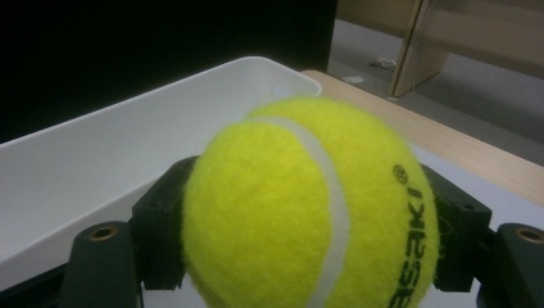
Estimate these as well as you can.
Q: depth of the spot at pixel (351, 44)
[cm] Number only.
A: 230.4
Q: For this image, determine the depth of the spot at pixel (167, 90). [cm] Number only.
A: 22.9
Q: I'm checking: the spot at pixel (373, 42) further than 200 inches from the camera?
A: no
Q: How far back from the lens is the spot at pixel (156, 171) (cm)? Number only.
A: 25.6
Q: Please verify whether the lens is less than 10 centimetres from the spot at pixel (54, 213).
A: no
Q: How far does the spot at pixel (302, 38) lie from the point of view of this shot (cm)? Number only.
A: 131.9
